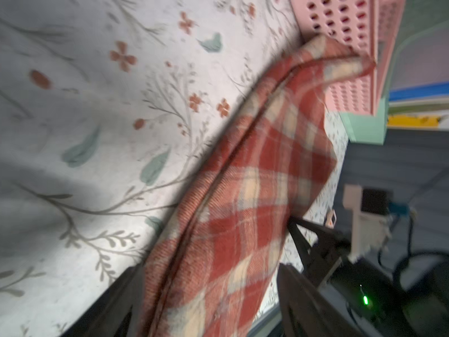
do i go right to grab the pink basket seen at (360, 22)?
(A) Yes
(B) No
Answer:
A
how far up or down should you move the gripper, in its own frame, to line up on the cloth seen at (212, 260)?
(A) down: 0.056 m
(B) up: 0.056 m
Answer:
A
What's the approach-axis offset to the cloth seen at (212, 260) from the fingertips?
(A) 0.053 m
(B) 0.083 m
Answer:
A
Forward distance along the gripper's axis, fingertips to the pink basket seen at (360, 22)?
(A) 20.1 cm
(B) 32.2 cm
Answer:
A
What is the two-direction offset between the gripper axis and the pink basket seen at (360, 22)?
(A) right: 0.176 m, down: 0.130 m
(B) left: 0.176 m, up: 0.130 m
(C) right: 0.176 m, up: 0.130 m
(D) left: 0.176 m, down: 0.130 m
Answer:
C
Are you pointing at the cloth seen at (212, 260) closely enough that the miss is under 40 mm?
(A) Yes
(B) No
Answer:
B
